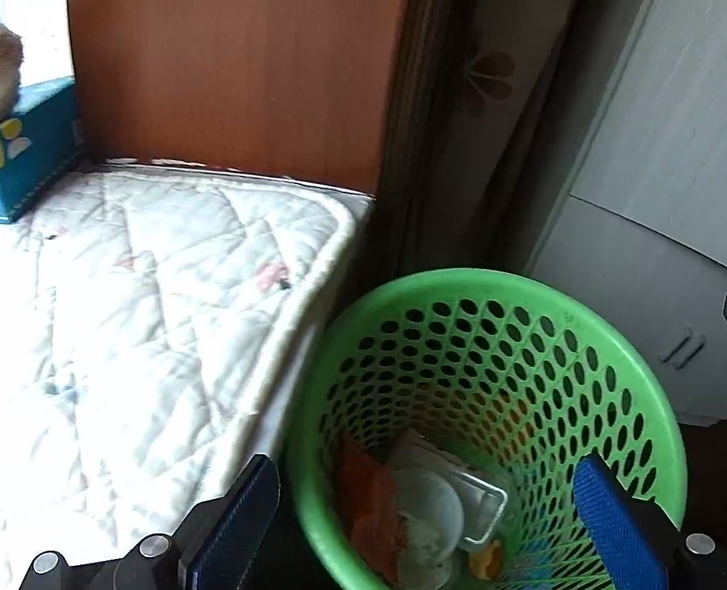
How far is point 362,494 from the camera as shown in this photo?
0.269 metres

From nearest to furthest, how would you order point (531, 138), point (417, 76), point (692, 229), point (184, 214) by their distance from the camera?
point (417, 76) → point (184, 214) → point (692, 229) → point (531, 138)

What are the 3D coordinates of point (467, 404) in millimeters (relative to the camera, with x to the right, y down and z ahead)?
(106, 113, 418)

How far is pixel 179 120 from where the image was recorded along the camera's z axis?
307 millimetres

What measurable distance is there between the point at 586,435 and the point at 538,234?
333mm

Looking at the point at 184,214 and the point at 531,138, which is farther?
the point at 531,138

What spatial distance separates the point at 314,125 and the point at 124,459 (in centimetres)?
24.1

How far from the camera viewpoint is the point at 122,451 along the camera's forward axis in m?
0.171

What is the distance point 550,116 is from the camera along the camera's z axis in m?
0.577

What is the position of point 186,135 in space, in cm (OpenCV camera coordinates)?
(-15.0, -13.5, 31.6)

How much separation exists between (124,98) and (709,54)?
0.585 meters

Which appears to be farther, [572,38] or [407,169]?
[572,38]

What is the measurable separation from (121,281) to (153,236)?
0.144 feet

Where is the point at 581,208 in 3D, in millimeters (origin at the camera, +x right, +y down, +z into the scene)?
(284, -123, 504)

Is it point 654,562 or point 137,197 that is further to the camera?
point 137,197

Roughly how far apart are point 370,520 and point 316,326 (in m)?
0.136

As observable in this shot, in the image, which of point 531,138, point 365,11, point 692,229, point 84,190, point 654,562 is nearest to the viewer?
point 654,562

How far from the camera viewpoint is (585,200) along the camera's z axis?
19.52 inches

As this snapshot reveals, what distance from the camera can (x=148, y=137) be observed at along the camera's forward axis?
32.5 centimetres

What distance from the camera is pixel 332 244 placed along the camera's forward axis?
265 millimetres

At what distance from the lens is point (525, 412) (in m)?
0.387

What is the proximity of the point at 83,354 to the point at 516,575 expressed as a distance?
1.335 feet

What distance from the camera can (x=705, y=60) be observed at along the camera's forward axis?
0.995ft
